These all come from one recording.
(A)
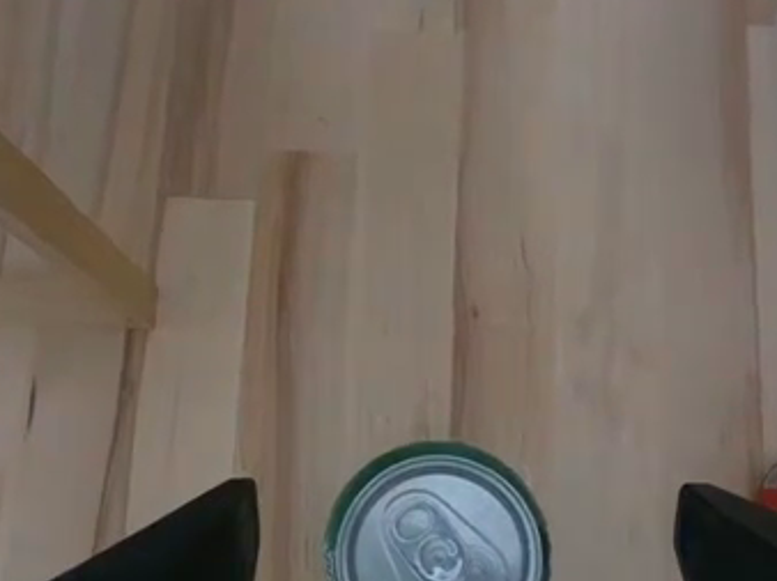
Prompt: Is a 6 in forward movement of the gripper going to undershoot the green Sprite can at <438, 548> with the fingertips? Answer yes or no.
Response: no

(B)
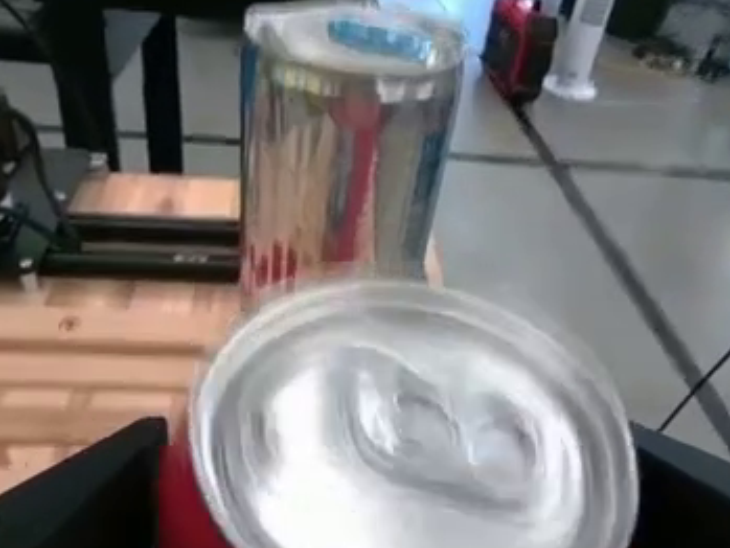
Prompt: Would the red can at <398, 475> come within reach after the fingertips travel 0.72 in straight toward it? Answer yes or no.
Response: no

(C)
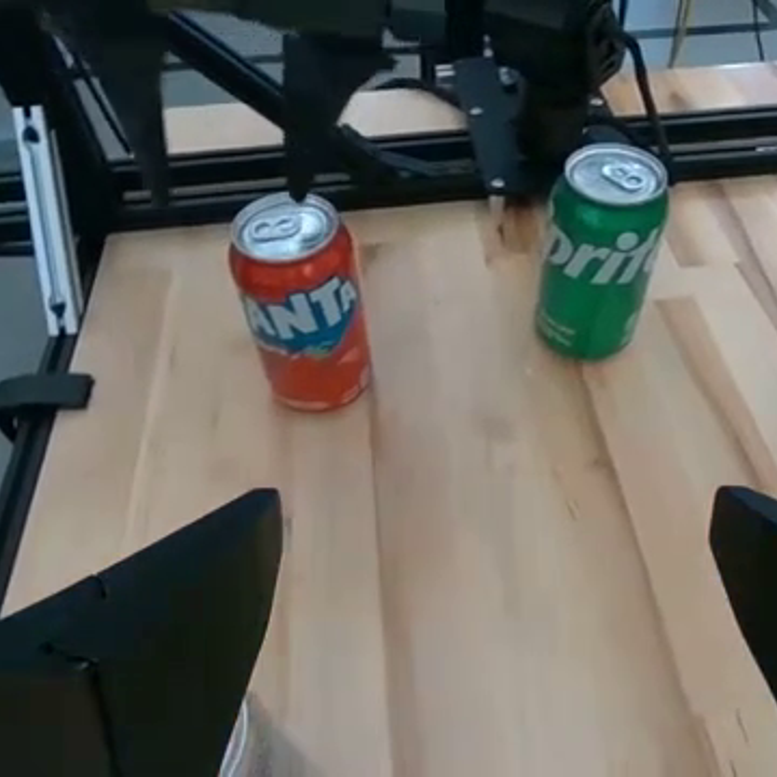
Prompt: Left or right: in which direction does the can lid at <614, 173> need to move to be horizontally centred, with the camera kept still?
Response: left

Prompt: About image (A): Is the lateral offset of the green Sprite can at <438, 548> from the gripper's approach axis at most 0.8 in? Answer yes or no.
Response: no

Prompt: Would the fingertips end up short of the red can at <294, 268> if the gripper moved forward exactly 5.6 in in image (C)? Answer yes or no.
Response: yes

